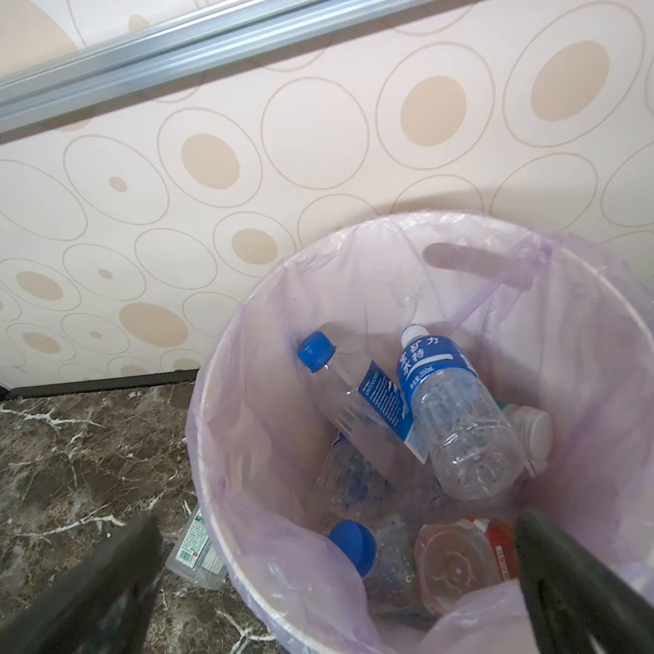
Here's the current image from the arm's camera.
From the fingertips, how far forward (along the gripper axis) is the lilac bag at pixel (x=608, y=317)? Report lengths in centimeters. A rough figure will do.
About 13cm
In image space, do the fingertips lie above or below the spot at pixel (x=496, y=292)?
Below
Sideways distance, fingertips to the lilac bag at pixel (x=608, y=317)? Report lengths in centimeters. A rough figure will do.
Right: 16cm
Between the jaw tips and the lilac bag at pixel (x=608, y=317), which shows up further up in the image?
The lilac bag at pixel (x=608, y=317)
